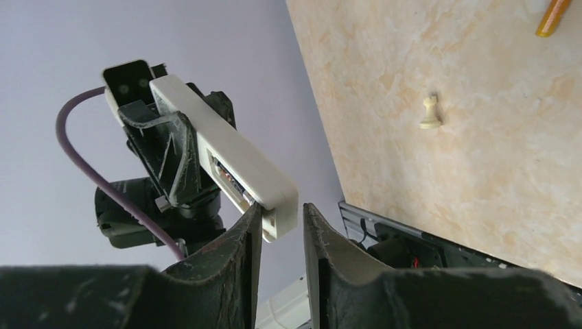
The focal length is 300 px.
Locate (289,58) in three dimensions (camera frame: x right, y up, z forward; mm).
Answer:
(-5, 286, 784)

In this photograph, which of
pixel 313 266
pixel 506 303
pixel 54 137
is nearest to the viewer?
pixel 506 303

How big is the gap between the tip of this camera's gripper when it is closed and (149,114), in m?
0.151

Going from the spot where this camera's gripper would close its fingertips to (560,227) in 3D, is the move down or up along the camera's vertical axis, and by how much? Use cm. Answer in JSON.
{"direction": "down", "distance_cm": 3.4}

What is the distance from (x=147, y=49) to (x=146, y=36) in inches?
1.17

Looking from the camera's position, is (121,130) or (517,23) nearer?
(517,23)

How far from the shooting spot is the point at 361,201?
676mm

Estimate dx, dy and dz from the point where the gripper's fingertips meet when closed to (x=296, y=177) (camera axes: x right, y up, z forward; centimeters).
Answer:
(1.9, -0.8, 65.2)

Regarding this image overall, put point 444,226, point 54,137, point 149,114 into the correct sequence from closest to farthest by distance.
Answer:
point 149,114
point 444,226
point 54,137

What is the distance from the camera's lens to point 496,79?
0.898ft

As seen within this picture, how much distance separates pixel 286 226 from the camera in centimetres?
14.6

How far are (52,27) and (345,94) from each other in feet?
2.225

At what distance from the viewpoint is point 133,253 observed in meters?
0.722

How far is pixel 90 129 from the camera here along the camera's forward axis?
69.1cm

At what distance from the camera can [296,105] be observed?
0.793 metres

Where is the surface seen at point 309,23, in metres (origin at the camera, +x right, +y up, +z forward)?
(0.040, 0.308, 0.636)

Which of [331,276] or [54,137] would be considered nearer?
[331,276]

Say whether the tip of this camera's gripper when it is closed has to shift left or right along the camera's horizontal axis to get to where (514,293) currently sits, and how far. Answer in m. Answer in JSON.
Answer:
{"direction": "right", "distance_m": 0.029}

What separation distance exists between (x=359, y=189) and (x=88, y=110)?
654 millimetres

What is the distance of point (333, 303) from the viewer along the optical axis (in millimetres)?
61

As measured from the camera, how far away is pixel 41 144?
67.2 cm

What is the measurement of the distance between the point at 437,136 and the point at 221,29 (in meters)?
0.605

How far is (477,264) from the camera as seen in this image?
373mm

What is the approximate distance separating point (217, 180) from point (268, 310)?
0.377 m

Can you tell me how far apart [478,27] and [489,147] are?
0.118 m

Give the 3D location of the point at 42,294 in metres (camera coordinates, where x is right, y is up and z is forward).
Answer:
(-0.027, -0.014, 0.032)

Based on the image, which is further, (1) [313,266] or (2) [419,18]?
(2) [419,18]
